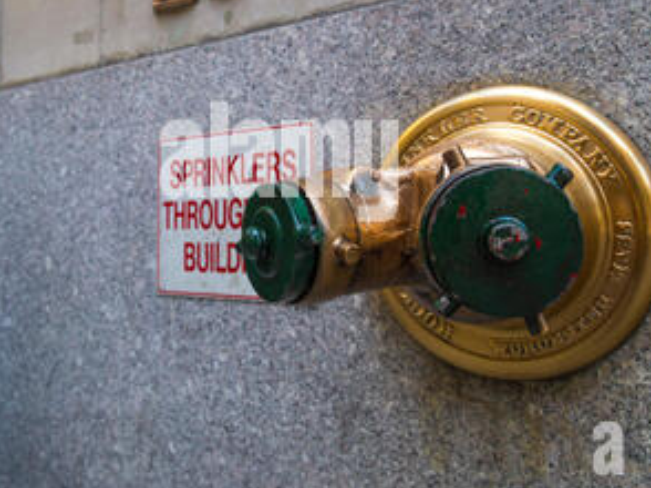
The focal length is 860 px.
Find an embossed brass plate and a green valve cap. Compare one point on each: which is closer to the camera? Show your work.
Embossed brass plate: pixel (603, 225), depth: about 71.7 cm
Green valve cap: pixel (503, 240), depth: about 61.3 cm
Depths: 61.3 < 71.7
Closer to the camera: green valve cap
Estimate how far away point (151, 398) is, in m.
1.079
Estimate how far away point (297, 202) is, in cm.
65.7
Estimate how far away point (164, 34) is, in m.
1.143
